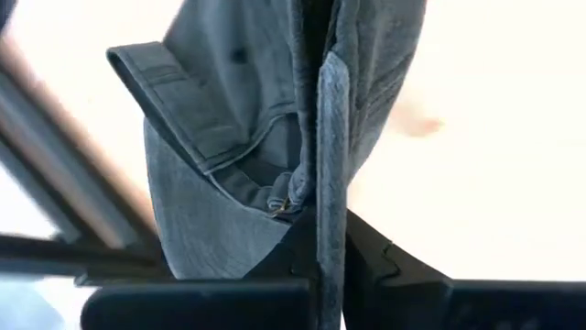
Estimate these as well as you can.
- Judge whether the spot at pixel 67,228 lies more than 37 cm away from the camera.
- no
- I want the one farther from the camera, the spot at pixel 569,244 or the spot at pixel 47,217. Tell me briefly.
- It's the spot at pixel 47,217.
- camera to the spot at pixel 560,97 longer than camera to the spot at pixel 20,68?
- no
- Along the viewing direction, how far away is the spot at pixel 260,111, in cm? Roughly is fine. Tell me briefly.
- Roughly 17 cm.
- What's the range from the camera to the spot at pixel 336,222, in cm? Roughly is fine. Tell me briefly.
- I'd say 7 cm.
